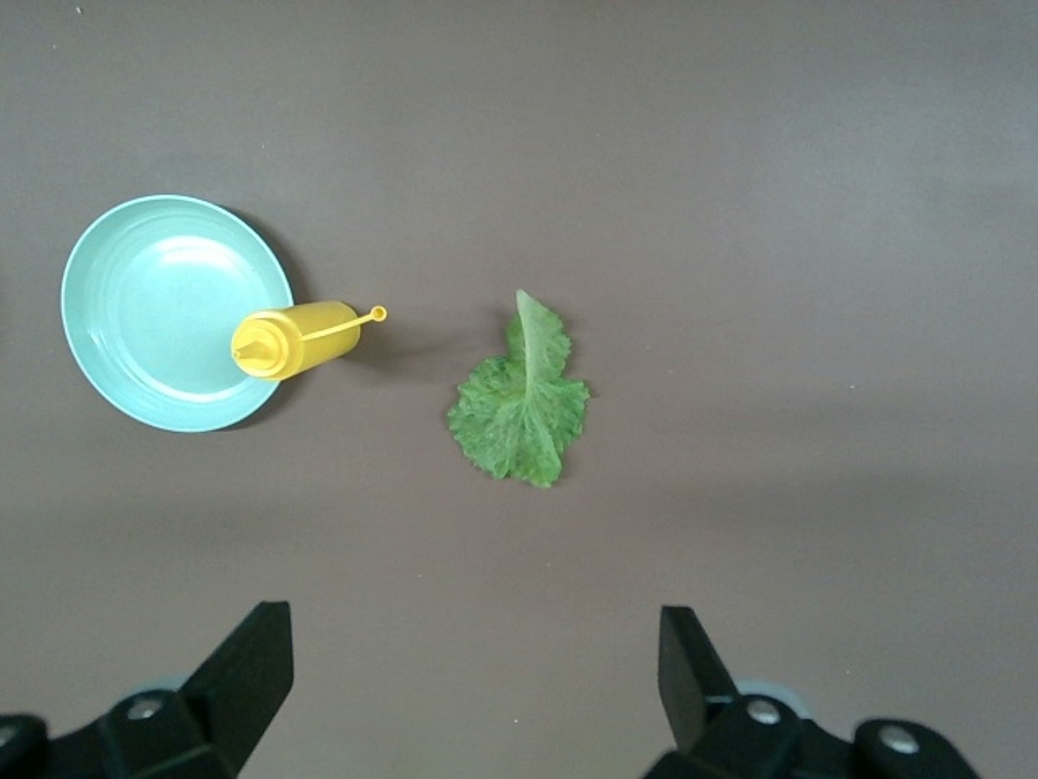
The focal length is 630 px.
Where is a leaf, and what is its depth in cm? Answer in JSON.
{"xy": [516, 414], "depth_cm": 54.9}
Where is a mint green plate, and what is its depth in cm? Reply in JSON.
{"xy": [167, 271], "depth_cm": 53.4}
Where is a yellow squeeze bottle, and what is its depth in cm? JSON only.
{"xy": [279, 341], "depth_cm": 40.0}
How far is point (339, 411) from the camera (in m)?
0.565
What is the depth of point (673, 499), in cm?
57.5
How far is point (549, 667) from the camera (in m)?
0.611
